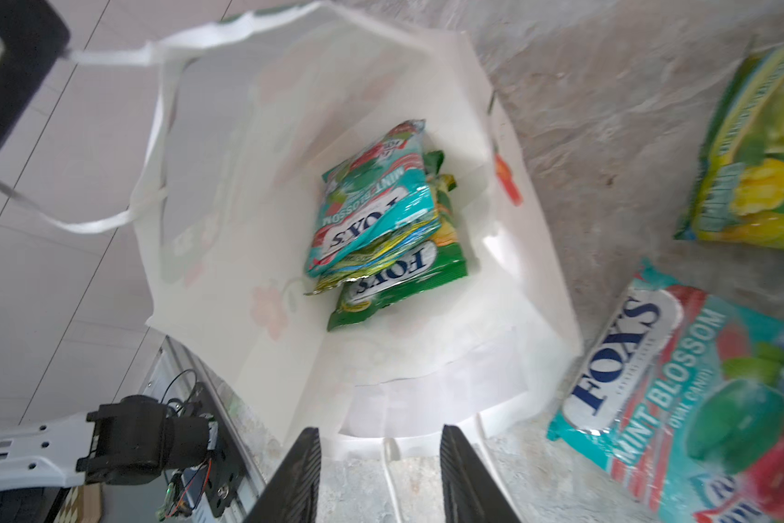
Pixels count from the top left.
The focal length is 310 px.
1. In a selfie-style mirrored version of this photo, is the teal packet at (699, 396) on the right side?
no
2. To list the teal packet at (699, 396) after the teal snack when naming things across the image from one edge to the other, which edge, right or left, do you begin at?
left
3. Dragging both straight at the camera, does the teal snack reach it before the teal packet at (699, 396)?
no
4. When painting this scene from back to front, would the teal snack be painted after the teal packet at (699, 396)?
no
